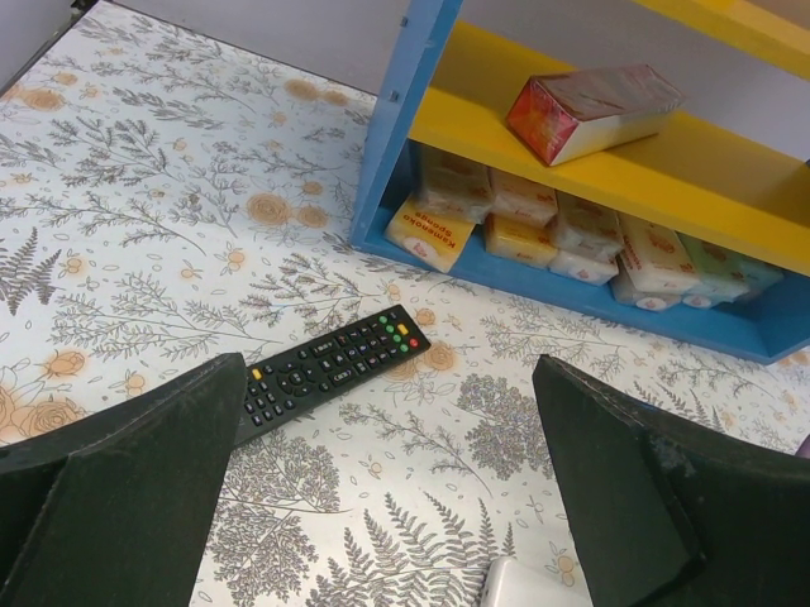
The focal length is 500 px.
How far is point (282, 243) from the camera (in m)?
0.439
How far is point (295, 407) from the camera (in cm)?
33.7
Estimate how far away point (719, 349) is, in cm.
55.1
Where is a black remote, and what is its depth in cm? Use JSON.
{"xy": [301, 378], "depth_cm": 34.8}
